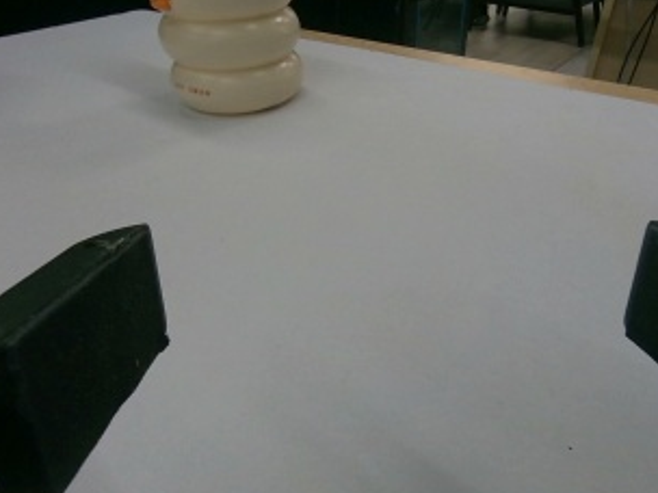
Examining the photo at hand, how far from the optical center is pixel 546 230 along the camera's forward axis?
0.732 ft

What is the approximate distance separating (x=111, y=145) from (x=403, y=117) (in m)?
0.20

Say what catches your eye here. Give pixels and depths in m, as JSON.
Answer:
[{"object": "pot", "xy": [232, 55], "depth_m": 0.329}]

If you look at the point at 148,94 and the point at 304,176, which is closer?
the point at 304,176

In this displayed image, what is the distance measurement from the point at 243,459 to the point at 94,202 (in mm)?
187

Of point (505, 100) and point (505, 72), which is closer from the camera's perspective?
point (505, 100)

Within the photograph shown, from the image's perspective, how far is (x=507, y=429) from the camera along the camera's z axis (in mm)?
143

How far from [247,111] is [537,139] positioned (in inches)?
8.16

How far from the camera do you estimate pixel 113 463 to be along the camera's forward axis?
0.476ft

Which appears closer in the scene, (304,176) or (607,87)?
(304,176)

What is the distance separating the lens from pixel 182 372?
0.17 meters

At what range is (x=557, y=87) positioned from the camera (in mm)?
381

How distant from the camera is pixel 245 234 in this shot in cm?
23.7

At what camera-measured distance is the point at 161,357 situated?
177 millimetres

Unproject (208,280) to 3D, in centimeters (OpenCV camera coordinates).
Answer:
(-5.2, 1.5, 21.1)

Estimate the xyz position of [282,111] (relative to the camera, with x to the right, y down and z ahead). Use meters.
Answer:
(-0.035, -0.104, 0.364)

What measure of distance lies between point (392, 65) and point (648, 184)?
0.27 m

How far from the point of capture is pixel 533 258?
207mm
